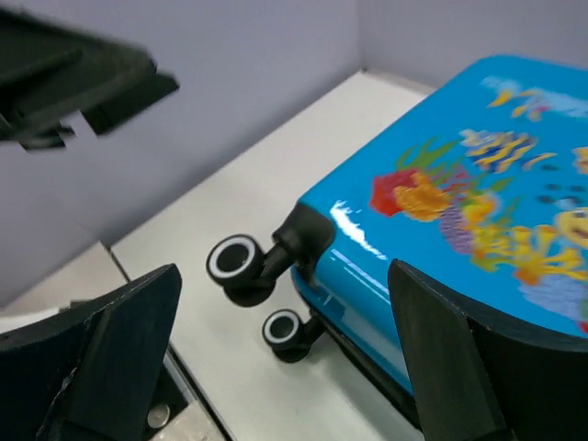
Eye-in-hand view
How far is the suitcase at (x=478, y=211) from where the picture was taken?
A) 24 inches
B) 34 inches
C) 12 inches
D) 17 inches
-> C
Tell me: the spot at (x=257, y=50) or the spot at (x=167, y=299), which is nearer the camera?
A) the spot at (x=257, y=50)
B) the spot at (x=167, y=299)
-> B
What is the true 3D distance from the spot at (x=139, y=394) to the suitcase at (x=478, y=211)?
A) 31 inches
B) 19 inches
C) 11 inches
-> C
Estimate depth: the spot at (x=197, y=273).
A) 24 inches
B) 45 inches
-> A
